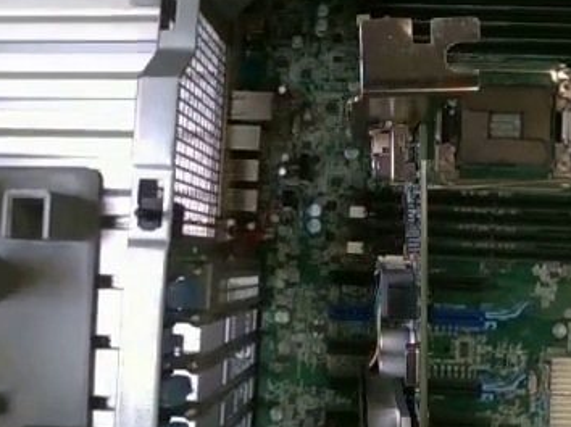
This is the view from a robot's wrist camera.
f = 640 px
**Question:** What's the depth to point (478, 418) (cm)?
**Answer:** 35.9

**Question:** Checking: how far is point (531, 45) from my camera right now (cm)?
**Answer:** 37.2

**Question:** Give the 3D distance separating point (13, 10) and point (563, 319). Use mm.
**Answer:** 413

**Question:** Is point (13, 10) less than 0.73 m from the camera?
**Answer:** yep

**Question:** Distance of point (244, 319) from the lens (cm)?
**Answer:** 35.0

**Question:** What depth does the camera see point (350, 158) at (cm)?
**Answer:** 38.0

